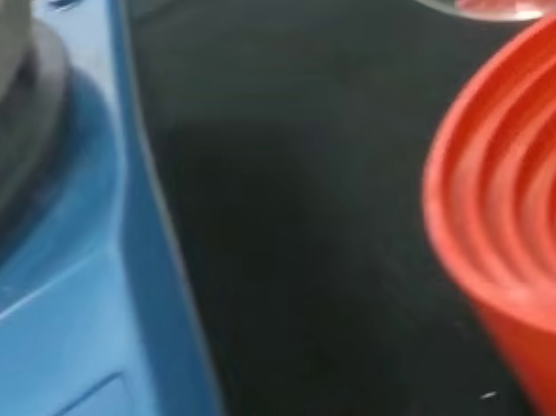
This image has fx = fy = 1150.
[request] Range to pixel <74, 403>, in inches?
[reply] The estimated depth of pixel <74, 403> from the camera is 8.0 inches.
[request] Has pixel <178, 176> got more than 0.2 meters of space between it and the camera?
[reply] Yes
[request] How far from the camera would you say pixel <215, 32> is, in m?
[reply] The camera sees pixel <215, 32> at a depth of 0.406 meters.
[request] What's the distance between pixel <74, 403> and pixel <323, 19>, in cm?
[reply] distance from pixel <74, 403> to pixel <323, 19> is roughly 20.4 centimeters
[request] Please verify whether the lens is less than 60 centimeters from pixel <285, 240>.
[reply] Yes
